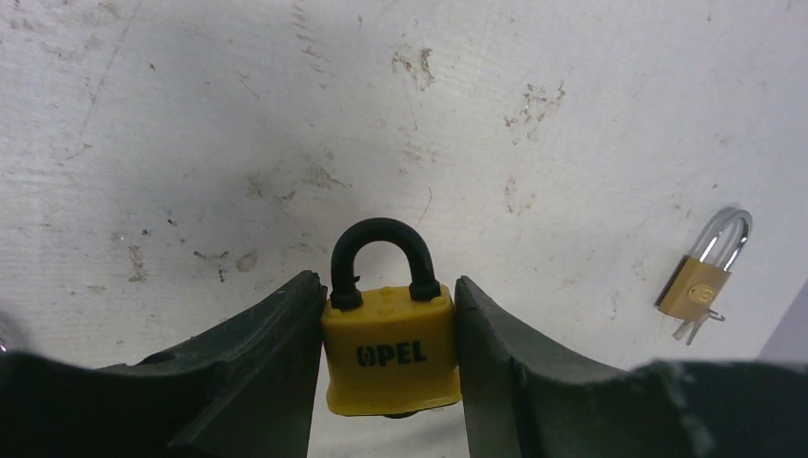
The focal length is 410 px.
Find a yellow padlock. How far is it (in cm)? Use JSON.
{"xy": [388, 324], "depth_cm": 12.5}
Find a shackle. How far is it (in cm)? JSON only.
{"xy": [377, 229], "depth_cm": 13.1}
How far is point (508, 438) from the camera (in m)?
0.064
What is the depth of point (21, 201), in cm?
12.8
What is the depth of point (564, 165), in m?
0.228
